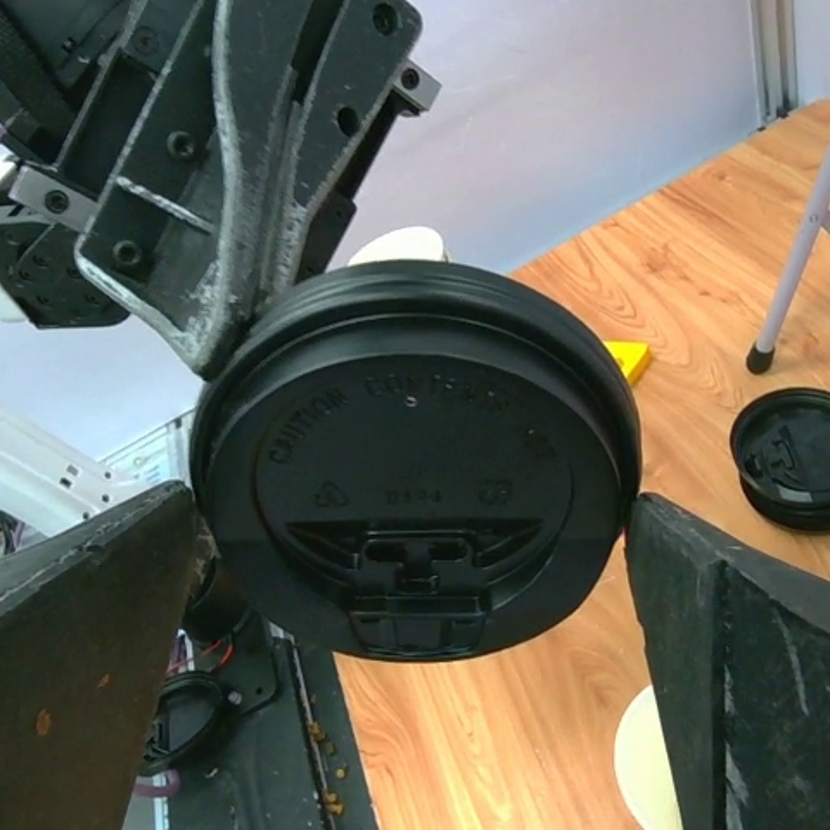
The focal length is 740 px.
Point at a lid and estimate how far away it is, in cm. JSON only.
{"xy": [810, 450], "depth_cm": 50.0}
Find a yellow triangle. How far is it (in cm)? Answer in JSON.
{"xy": [637, 350], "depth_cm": 66.0}
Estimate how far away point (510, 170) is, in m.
0.824
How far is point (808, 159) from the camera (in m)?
0.760
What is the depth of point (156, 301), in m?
0.168
